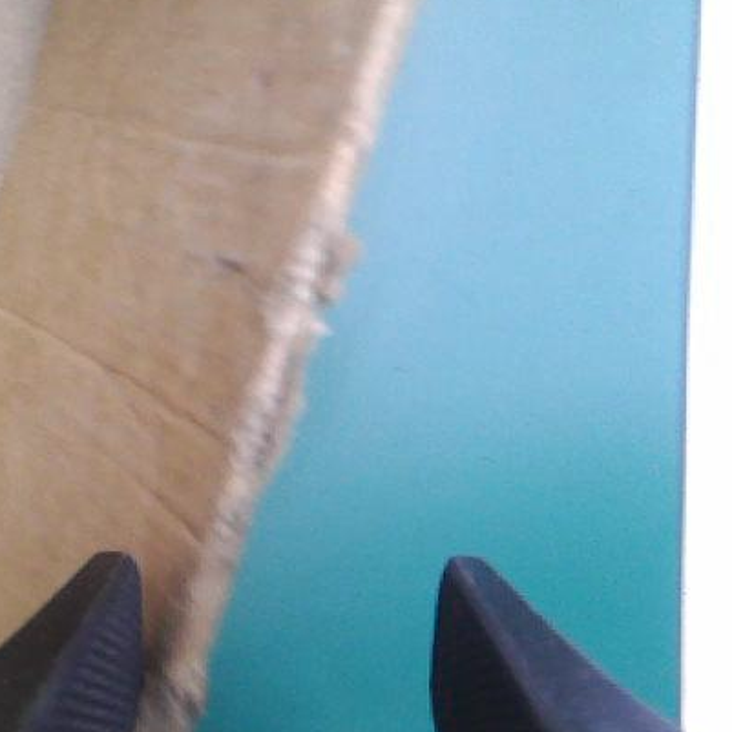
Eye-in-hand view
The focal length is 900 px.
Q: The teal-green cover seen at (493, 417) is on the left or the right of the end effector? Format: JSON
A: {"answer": "right"}
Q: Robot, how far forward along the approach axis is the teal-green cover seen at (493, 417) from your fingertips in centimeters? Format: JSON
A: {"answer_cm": 11.3}
